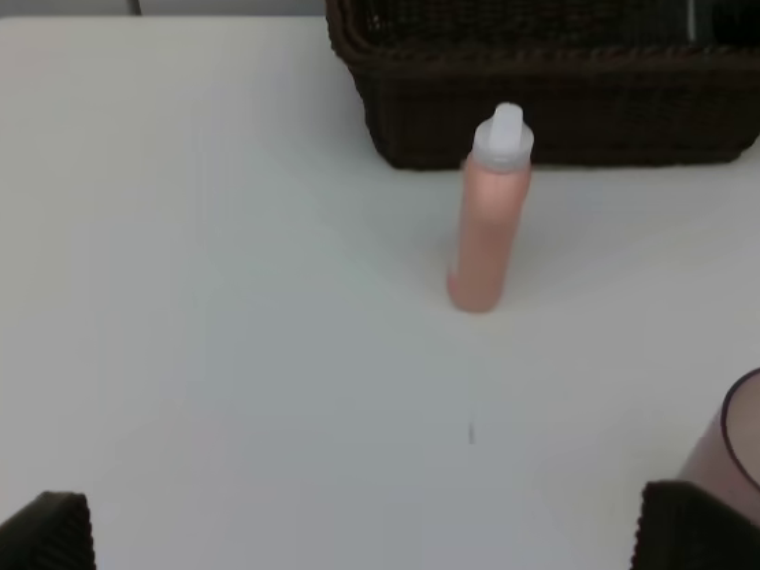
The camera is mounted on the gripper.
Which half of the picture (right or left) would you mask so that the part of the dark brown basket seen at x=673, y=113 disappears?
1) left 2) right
2)
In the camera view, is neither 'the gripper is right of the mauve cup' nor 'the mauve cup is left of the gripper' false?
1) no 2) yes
1)
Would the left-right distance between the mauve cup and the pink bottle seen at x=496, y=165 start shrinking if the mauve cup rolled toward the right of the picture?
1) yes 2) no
2)
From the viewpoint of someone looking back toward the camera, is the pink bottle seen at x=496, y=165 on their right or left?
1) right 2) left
2)
